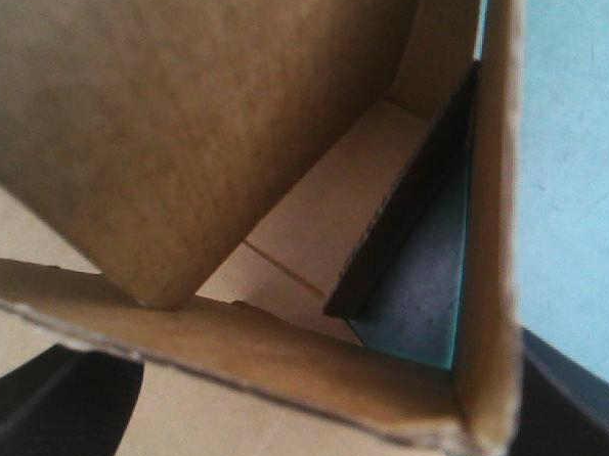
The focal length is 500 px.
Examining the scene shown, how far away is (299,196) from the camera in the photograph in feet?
0.813

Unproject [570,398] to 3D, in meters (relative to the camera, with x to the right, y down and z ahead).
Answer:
(0.043, 0.027, 0.083)

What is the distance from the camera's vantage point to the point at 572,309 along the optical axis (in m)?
0.212

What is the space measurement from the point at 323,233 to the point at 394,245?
34 mm

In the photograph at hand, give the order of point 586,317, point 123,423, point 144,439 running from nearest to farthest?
1. point 123,423
2. point 586,317
3. point 144,439

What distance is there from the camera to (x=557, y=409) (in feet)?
0.282

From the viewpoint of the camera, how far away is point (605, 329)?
0.683 feet

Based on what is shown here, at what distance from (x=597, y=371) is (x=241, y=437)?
0.501 ft

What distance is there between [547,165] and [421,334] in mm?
93

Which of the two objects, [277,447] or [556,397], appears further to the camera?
[277,447]

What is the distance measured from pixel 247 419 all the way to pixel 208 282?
6.6cm

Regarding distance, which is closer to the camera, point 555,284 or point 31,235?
point 555,284

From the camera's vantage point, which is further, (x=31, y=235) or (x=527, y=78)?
(x=31, y=235)

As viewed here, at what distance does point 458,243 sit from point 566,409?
147mm

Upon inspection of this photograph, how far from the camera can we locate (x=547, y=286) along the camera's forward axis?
0.707ft

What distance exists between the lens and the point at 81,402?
0.303ft

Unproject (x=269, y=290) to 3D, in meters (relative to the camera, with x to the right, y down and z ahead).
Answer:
(-0.017, 0.030, 0.243)

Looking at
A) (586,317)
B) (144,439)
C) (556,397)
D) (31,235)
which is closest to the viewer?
(556,397)

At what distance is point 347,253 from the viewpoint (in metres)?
0.237

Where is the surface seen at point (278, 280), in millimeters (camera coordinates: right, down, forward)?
(-12, 25, 243)

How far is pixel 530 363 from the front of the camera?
0.312 ft

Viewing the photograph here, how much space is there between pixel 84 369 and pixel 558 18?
0.242 m

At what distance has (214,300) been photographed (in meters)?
0.244
